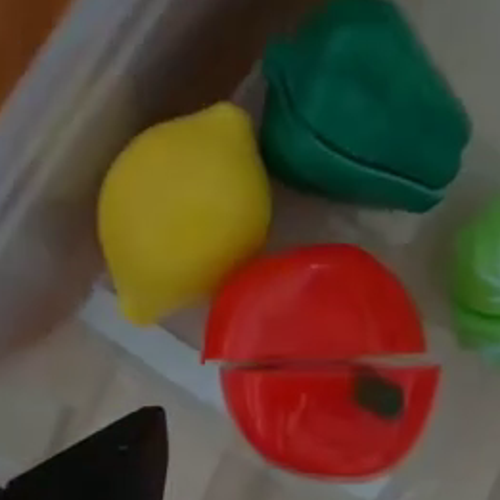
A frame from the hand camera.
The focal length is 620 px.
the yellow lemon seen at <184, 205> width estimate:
4 cm
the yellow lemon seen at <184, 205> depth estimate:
15 cm
